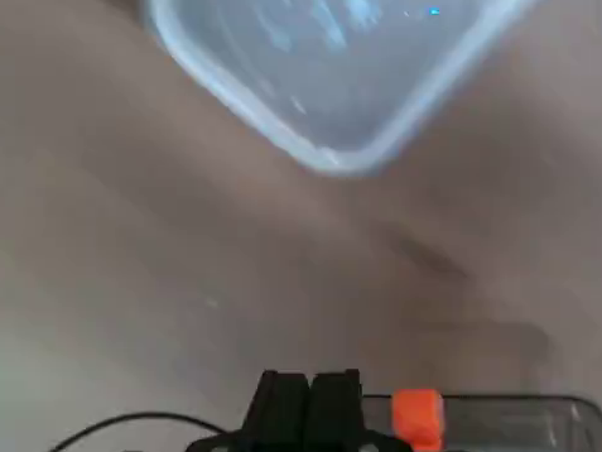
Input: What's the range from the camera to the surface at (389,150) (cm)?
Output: Around 19.4 centimetres.
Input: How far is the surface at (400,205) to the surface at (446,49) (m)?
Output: Roughly 0.064 metres.
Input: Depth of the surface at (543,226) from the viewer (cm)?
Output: Around 19.2 centimetres.
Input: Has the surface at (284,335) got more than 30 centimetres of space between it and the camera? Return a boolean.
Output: False
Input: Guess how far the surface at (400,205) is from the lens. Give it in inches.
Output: 8.1 inches, roughly.
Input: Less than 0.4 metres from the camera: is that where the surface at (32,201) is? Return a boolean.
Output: True
